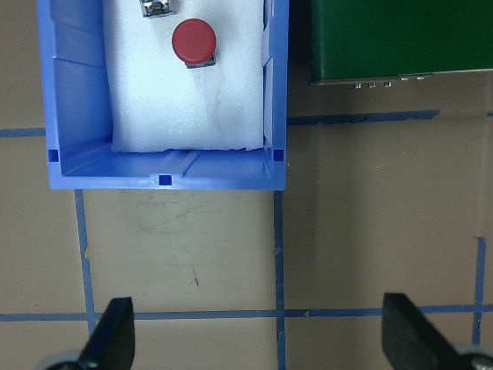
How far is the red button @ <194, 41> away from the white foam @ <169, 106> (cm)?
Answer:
10.2 cm.
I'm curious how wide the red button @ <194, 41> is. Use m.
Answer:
0.038 m.
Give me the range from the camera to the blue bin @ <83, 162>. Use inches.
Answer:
15.2 in.
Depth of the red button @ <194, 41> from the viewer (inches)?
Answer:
13.9 in.
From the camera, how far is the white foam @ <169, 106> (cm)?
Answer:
43.9 cm.
